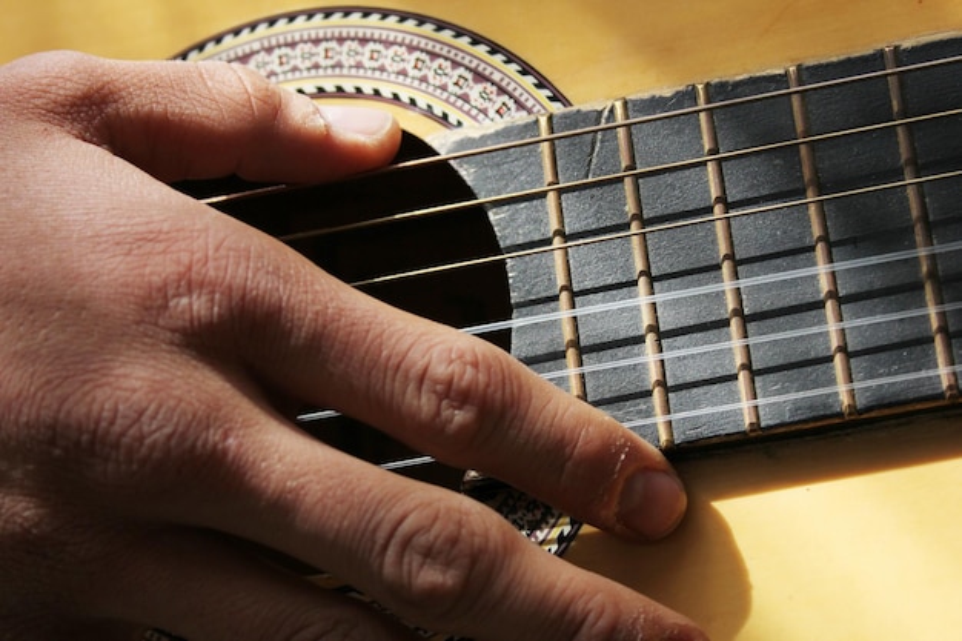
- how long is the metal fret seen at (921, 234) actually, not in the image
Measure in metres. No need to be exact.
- Around 0.06 m.
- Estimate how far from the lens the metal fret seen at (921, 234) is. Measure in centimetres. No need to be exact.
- Around 32 cm.
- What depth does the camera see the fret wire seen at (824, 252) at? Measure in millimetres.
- Around 324 mm.
